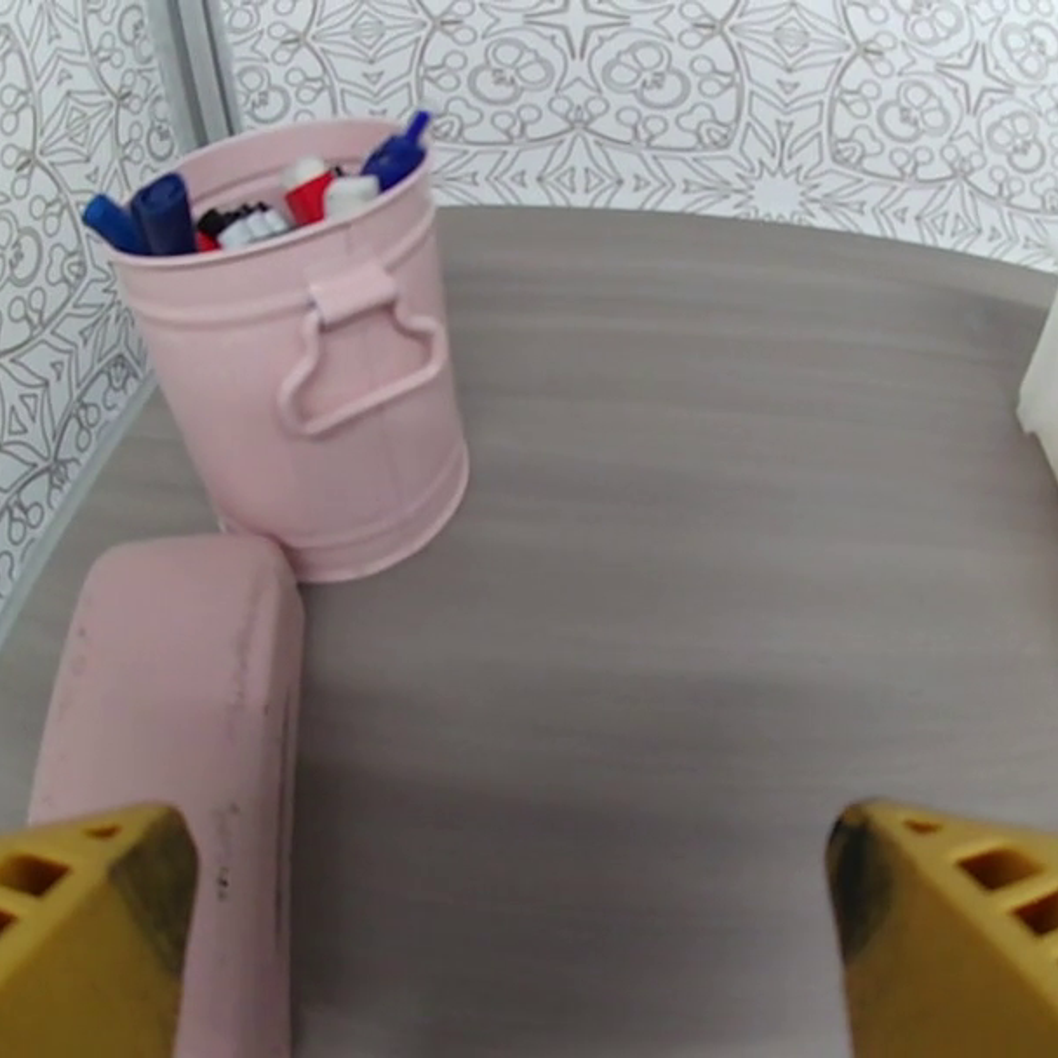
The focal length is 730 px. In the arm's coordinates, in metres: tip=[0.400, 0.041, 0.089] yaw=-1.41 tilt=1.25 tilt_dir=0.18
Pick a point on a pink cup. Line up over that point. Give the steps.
Pink cup: at (324, 385)
Going straight down, the gripper lands at: (525, 946)
Gap right in the image: about -0.045 m
Gap up in the image: about 0.112 m
Image right, in the arm's axes = (cos(yaw), sin(yaw)) = (cos(-1.41), sin(-1.41)) = (0.160, -0.987)
Image up, in the arm's axes = (-sin(yaw), cos(yaw)) = (0.987, 0.160)
Move = gap right * image right + gap up * image up = -0.045 * (0.160, -0.987) + 0.112 * (0.987, 0.160) = (0.103, 0.062) m
Target = tip + move = (0.400, 0.041) + (0.103, 0.062) = (0.503, 0.103) m
Length of the move = sqrt(0.103^2 + 0.062^2) = 0.120 m
Lined up already (within 0.02 m)? 0.120 >= 0.02, so no
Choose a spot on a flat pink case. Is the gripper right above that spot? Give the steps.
Flat pink case: at (176, 729)
Going straight down, the gripper lands at: (525, 946)
Gap right in the image: about -0.084 m
Gap up in the image: about 0.043 m
Image right, in the arm's axes = (cos(yaw), sin(yaw)) = (cos(-1.41), sin(-1.41)) = (0.160, -0.987)
Image up, in the arm's axes = (-sin(yaw), cos(yaw)) = (0.987, 0.160)
Move = gap right * image right + gap up * image up = -0.084 * (0.160, -0.987) + 0.043 * (0.987, 0.160) = (0.029, 0.090) m
Target = tip + move = (0.400, 0.041) + (0.029, 0.090) = (0.429, 0.131) m
Length of the move = sqrt(0.029^2 + 0.090^2) = 0.095 m
Lined up (within 0.02 m)? 0.095 >= 0.02, so no
